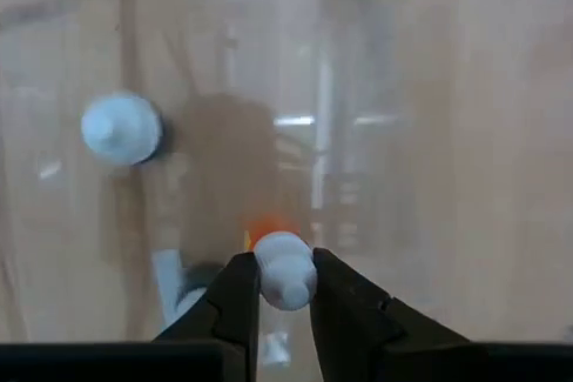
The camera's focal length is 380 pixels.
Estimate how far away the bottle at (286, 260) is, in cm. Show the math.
True size ≈ 1.3 cm
Edge pixels: (261, 268), (311, 254)
Apparent size = sqrt((311 - 261)^2 + (268 - 254)^2) = 52 px
Depth = focal length * true size / apparent size = 380 * 1.3 / 52 = 9.5 cm
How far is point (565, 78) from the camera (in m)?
0.136
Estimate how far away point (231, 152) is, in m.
0.134
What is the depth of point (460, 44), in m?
0.132
